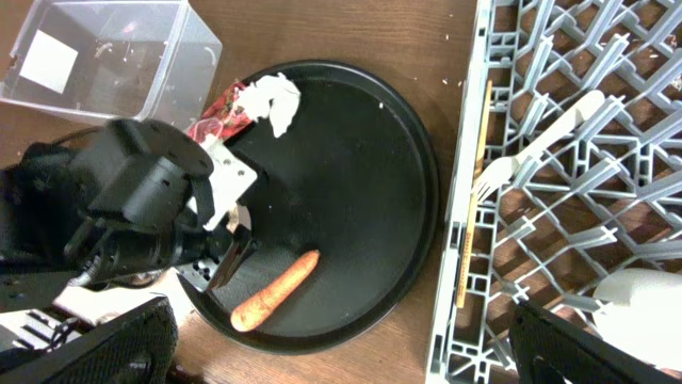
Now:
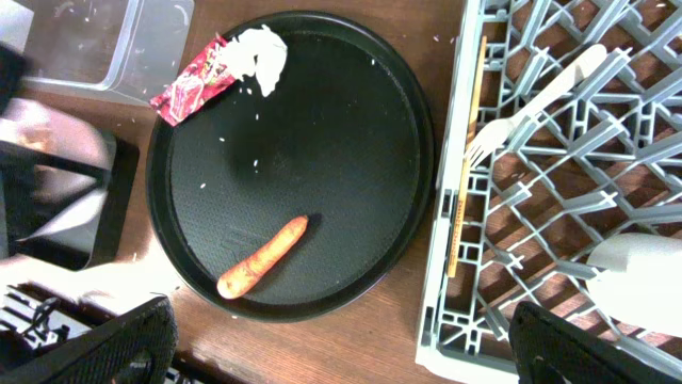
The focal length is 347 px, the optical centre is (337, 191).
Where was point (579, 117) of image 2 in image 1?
[581, 157]
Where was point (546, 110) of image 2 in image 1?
[549, 149]
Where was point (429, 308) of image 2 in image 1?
[439, 337]
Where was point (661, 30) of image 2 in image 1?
[654, 78]
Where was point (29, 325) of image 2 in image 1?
[47, 345]
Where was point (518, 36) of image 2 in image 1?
[521, 81]
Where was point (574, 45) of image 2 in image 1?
[574, 90]
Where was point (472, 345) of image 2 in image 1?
[481, 376]
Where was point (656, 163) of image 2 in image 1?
[657, 201]
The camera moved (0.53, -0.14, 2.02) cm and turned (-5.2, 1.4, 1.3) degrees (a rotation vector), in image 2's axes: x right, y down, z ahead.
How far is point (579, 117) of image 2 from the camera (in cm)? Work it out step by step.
Same point in image 1: (581, 157)
Lens distortion: small
Corrected for the turn = (581, 157) rotated by (5.2, -1.4, -1.3) degrees = (571, 120)
Shift in x = 571 − 579 = -8 px, too small to triangulate
Estimated depth ≈ 32.0 cm
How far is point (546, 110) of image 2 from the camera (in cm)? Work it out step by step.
Same point in image 1: (549, 149)
Lens distortion: small
Corrected for the turn = (549, 149) rotated by (5.2, -1.4, -1.3) degrees = (539, 113)
Shift in x = 539 − 546 = -7 px, too small to triangulate
Estimated depth ≈ 33.1 cm
